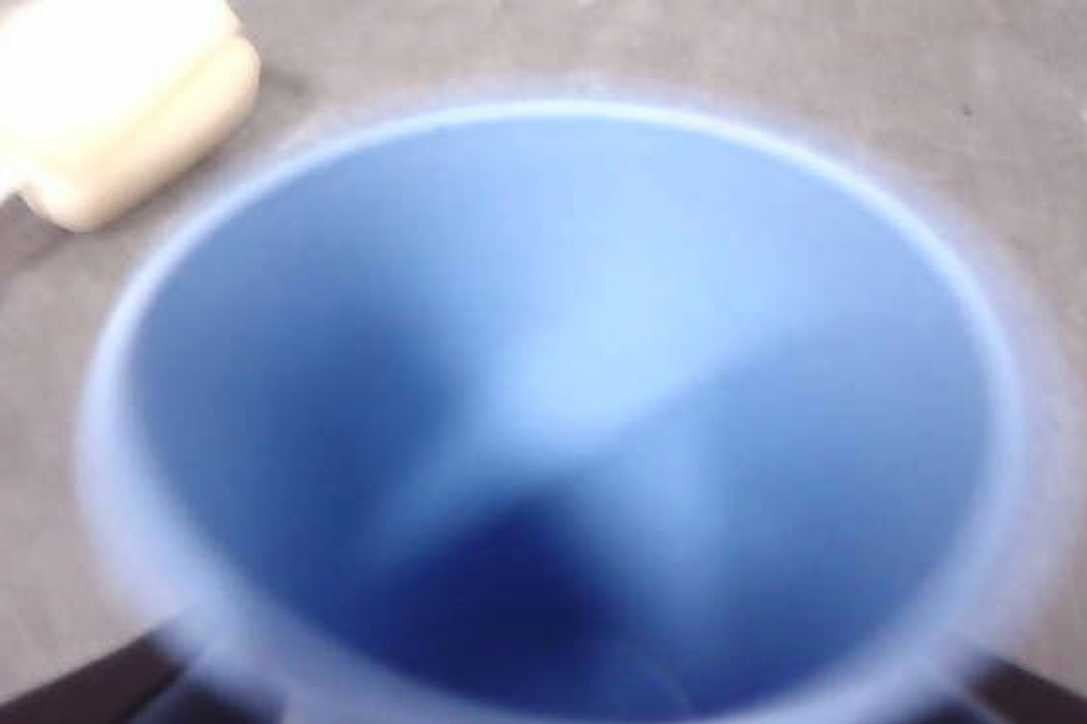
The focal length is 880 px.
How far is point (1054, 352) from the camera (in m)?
0.213
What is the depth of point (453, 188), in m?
0.104
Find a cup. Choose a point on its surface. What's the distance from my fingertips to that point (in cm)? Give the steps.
Where the fingertips would meet: at (557, 572), depth ≈ 13.4 cm
Cup: at (563, 426), depth ≈ 12.9 cm
Forward = object depth - fingertip depth = 12.9 - 13.4 = -0.5 cm
Right of the fingertips ≈ 0.1 cm
Down from the fingertips ≈ -2.2 cm
Total distance = √(forward² + right² + down²) = √((-0.5)² + 0.1² + (-2.2)²) = 2.3 cm
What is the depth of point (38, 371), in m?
0.219
